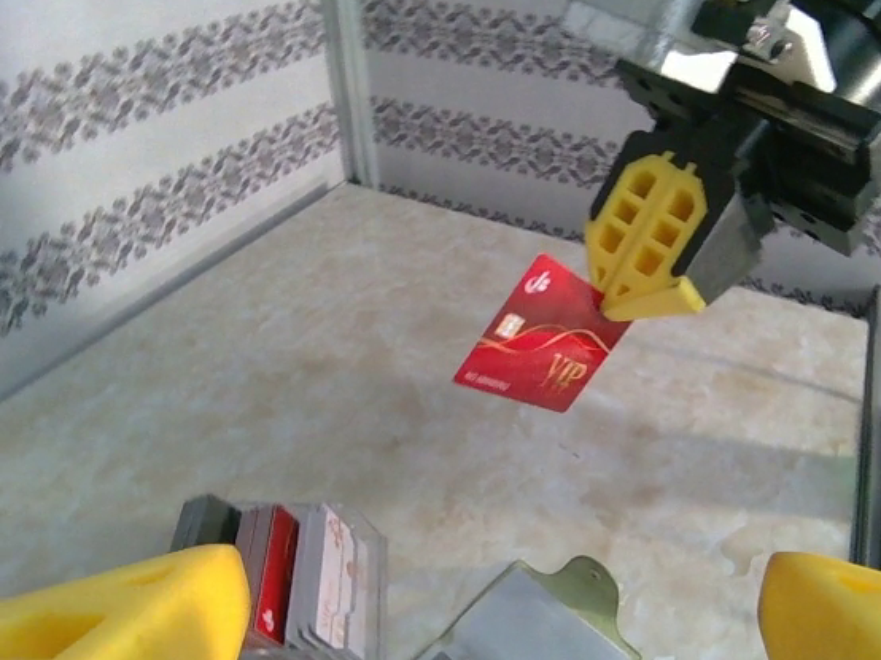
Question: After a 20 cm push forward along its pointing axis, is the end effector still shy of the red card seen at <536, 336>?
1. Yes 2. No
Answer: 2

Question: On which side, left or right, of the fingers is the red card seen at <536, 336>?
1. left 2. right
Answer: 2

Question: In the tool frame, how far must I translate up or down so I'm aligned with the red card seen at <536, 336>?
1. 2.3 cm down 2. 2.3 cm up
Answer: 1

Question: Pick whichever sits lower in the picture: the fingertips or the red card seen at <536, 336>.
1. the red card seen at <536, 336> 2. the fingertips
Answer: 2

